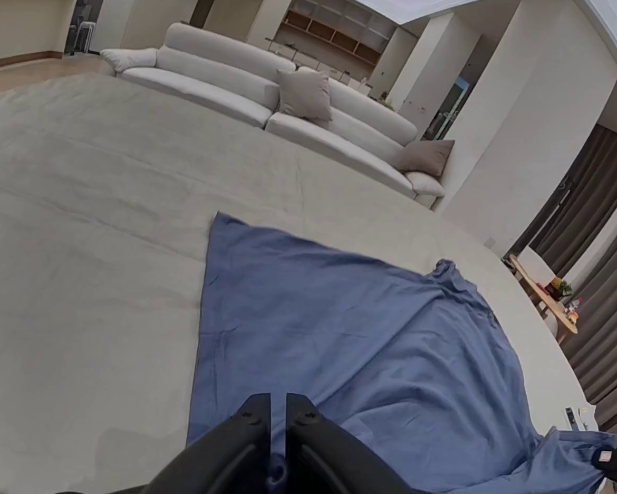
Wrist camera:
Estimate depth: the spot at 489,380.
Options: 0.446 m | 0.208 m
0.446 m
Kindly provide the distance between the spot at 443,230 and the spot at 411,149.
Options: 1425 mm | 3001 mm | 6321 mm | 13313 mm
1425 mm
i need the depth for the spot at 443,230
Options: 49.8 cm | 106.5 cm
106.5 cm
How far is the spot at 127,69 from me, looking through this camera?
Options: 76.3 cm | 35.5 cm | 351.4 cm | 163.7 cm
163.7 cm
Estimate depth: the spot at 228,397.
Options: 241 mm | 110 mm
241 mm
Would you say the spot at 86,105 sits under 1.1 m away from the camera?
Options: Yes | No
Yes
